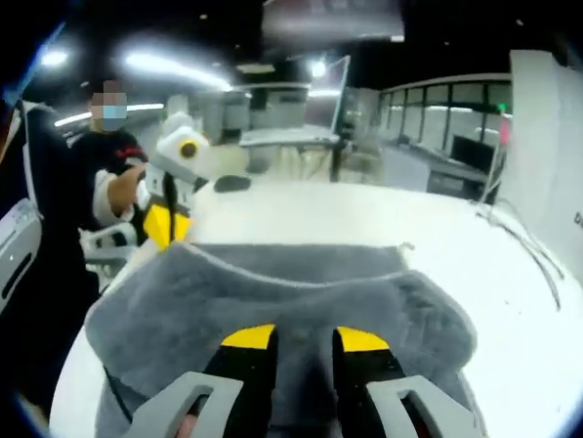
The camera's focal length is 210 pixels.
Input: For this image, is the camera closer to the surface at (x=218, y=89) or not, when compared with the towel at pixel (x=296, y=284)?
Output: no
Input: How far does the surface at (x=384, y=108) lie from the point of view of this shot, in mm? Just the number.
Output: 4899
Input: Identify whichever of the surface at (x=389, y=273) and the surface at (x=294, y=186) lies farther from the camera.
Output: surface at (x=294, y=186)
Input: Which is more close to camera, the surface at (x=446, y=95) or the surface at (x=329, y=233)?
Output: surface at (x=329, y=233)
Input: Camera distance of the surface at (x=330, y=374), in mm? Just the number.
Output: 127
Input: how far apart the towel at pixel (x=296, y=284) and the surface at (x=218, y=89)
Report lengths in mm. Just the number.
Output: 4861
